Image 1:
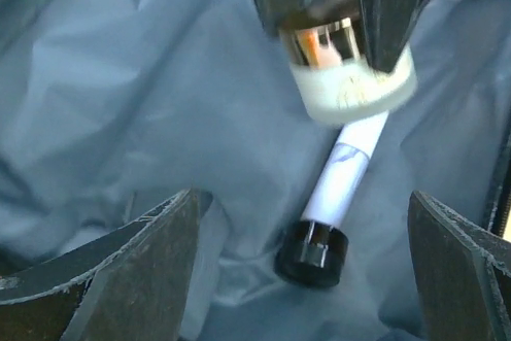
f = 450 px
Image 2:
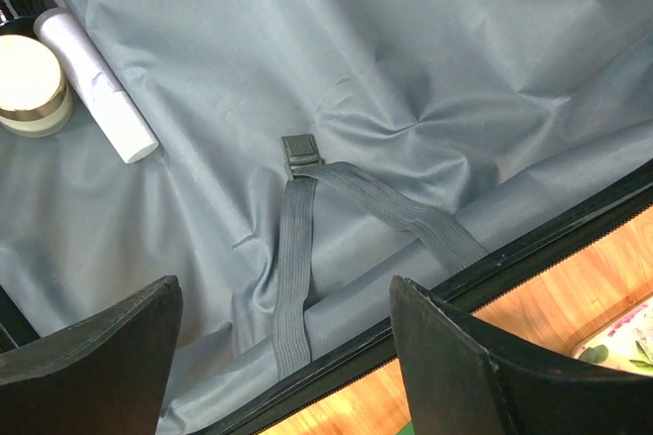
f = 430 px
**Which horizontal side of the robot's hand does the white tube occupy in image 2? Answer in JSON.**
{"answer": "left"}

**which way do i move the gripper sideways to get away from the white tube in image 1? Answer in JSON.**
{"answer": "left"}

